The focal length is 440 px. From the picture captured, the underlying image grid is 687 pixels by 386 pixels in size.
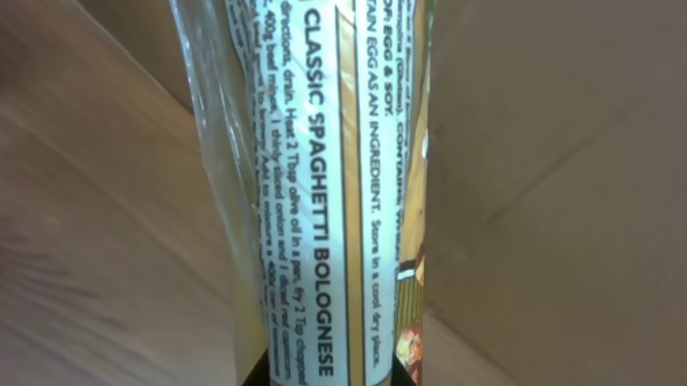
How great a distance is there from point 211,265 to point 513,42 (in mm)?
392

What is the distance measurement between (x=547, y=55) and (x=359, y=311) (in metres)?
0.33

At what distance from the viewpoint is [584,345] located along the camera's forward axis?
47.2cm

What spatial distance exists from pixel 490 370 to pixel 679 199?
0.32 meters

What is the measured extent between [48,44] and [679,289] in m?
0.81

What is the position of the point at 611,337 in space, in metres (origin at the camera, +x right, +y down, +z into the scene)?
(0.272, 0.147, 0.444)

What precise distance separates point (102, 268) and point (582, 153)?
19.23 inches

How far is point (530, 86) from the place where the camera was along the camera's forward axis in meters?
0.35

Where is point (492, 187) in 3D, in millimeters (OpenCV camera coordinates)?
(144, -5, 428)

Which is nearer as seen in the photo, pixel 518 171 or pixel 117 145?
pixel 518 171

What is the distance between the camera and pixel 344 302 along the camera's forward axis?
0.197 ft

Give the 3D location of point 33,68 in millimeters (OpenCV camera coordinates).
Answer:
(-422, -169, 598)

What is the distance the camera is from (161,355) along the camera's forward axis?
0.45m

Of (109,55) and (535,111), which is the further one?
(109,55)

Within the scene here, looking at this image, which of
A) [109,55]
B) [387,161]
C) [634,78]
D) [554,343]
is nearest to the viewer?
[387,161]

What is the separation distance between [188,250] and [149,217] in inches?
2.53

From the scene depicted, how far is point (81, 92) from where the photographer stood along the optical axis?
60.0 centimetres

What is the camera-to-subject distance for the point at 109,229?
50.7 centimetres

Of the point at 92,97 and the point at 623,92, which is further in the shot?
the point at 92,97

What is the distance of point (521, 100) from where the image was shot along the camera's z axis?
0.36 m

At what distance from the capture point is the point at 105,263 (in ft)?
1.59

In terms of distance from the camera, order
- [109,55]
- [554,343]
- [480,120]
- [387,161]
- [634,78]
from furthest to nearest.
1. [109,55]
2. [554,343]
3. [480,120]
4. [634,78]
5. [387,161]

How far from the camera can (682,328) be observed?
39.3 cm
